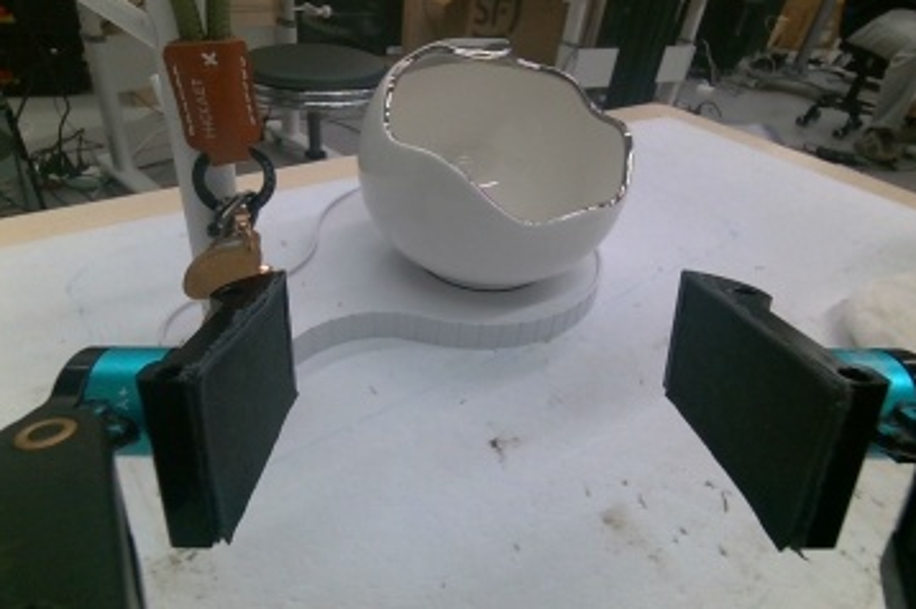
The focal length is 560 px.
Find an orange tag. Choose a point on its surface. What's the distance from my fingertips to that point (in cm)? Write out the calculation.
Where the fingertips would meet: pixel (480, 338), depth ≈ 11.4 cm
Orange tag: pixel (208, 65), depth ≈ 16.9 cm
Ahead = object depth - fingertip depth = 16.9 - 11.4 = 5.5 cm
Right of the fingertips ≈ -7.8 cm
Down from the fingertips ≈ -8.0 cm
Total distance = sqrt(ahead^2 + right^2 + down^2) = sqrt(5.5^2 + (-7.8)^2 + (-8.0)^2) = 12.5 cm
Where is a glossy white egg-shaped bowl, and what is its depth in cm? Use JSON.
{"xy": [495, 157], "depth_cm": 32.9}
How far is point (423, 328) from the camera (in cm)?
27.1
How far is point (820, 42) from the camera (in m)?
3.659
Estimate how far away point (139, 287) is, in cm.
28.6
